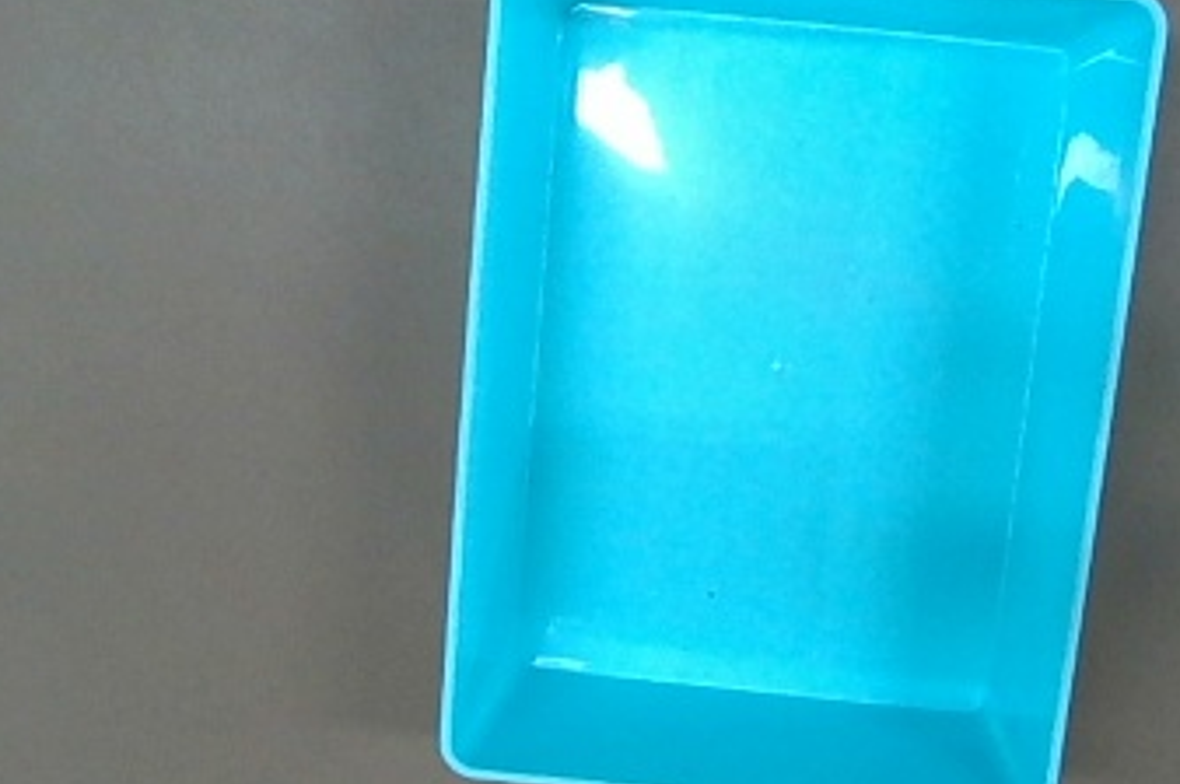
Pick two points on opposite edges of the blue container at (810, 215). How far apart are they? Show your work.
Actual size ≈ 24.6 cm
Opposite edges: (468, 355), (1106, 414)
Size in pixels = √((1106 - 468)² + (414 - 355)²) = 641 px
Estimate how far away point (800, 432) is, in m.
0.612
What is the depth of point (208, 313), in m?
0.611
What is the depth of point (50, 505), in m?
0.627
